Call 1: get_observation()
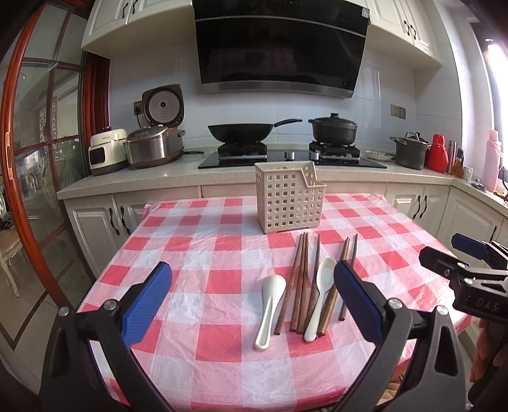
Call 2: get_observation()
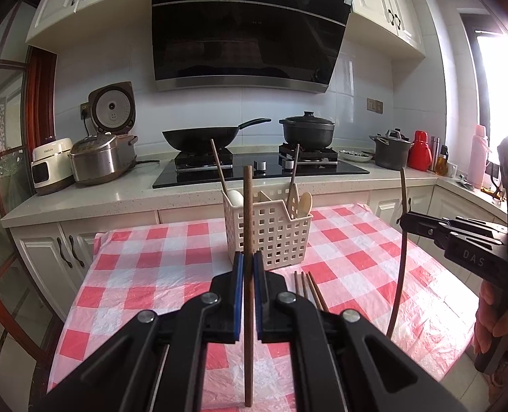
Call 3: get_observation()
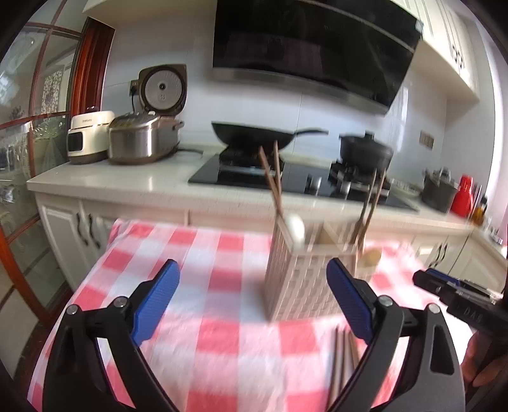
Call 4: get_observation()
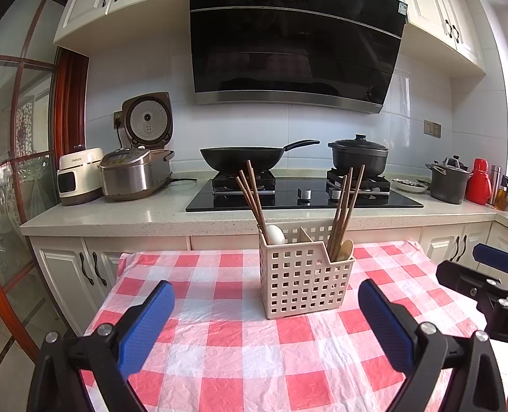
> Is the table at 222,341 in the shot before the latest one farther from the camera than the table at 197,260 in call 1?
No
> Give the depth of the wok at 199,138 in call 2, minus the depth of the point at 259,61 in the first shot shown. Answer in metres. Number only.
-0.145
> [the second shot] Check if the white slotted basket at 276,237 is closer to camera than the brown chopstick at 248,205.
No
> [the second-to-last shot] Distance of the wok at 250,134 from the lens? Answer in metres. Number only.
0.570
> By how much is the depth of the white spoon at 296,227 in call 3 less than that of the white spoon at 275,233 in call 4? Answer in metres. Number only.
0.106
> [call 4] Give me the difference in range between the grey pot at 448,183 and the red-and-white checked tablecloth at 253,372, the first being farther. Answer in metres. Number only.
0.443
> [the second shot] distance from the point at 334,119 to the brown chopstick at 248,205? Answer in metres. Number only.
1.309
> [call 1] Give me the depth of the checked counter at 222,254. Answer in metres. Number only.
0.381
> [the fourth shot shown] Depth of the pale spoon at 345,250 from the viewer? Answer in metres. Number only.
0.336
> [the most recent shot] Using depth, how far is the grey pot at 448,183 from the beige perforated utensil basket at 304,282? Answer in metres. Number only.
0.867
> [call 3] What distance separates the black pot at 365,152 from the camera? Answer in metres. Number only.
0.612
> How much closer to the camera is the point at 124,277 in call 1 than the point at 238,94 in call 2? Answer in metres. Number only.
0.691
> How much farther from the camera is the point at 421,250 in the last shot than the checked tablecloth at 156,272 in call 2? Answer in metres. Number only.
0.157
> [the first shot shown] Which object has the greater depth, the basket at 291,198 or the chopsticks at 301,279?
basket
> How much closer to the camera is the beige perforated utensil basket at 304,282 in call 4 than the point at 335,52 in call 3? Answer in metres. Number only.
0.257
